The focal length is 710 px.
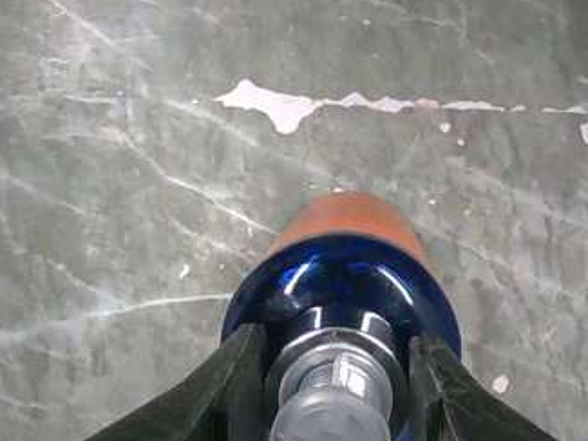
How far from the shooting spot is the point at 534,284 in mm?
291

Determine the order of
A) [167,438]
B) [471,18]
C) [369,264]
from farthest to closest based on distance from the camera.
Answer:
1. [471,18]
2. [369,264]
3. [167,438]

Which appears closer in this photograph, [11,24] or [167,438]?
[167,438]

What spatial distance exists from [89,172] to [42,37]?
5.5 cm

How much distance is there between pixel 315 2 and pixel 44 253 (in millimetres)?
148

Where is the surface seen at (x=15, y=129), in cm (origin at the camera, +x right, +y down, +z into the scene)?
(-10.9, -3.6, 29.5)

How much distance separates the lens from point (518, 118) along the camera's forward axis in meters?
0.287

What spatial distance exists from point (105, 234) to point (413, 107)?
13.4cm

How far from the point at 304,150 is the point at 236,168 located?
2.9 centimetres

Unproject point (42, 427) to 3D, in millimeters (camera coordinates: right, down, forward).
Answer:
(-104, 86, 304)

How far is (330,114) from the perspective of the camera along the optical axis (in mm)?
289

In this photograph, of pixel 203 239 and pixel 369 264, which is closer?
pixel 369 264

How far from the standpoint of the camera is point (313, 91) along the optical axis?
0.289m

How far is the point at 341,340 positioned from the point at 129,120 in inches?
7.42

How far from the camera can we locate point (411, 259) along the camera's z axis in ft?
0.501

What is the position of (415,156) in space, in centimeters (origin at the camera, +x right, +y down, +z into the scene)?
(5.0, -2.6, 28.9)

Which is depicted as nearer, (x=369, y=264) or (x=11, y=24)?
(x=369, y=264)

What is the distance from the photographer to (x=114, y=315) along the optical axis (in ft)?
0.980

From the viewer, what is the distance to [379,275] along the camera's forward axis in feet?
0.489

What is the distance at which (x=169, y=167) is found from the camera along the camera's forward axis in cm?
29.3

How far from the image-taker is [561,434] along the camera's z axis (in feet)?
0.972

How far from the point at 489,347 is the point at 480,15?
0.137 metres

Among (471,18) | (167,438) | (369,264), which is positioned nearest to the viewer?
(167,438)
